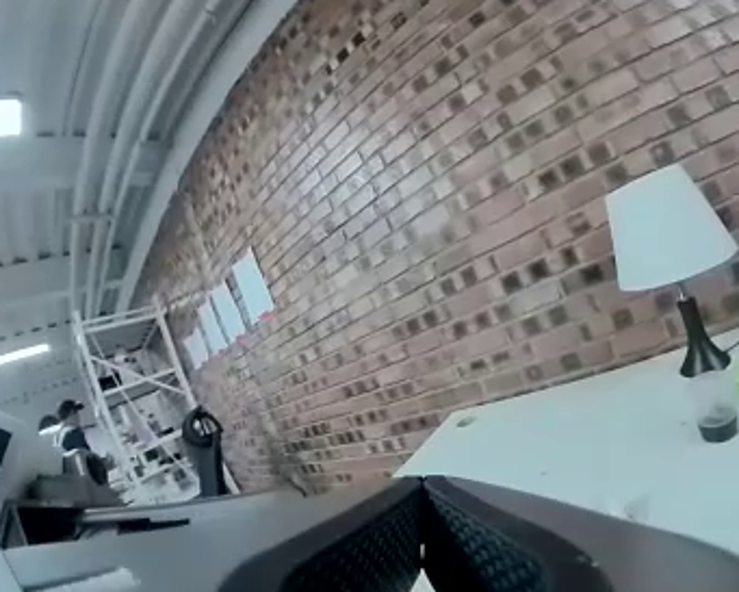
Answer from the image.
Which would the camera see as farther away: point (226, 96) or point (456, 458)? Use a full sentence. When point (226, 96) and point (456, 458) are compared by camera distance, the farther is point (226, 96).
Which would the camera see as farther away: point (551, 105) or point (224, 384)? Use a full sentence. When point (551, 105) and point (224, 384) are compared by camera distance, the farther is point (224, 384).
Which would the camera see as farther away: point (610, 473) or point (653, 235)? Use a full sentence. When point (610, 473) and point (653, 235) are compared by camera distance, the farther is point (653, 235).
